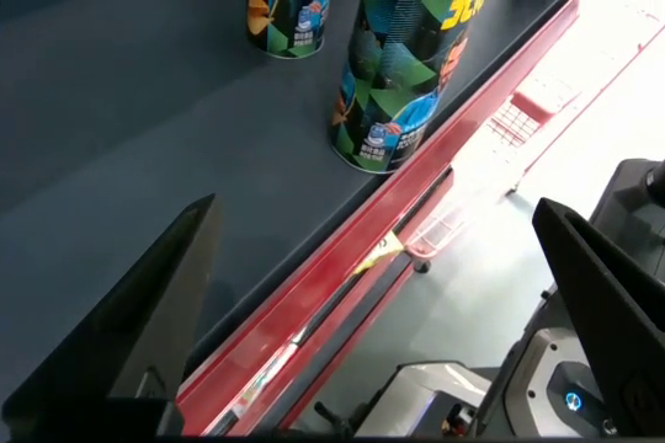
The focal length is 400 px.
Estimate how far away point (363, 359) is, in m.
1.13
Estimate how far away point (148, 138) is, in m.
0.27
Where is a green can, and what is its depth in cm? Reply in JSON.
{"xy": [409, 37], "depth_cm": 20.1}
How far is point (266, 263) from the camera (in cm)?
23.4
